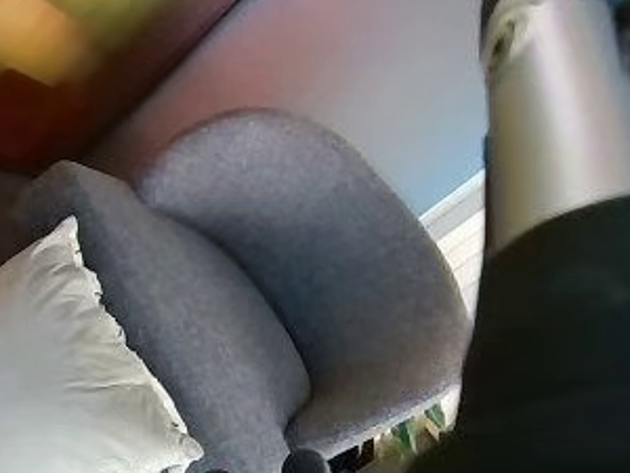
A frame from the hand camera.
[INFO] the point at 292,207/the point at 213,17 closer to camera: point at 292,207
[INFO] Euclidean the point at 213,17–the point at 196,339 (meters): 1.12
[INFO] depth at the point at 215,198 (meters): 1.35
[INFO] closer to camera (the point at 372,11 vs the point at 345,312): point at 345,312
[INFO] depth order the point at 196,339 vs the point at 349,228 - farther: point at 349,228
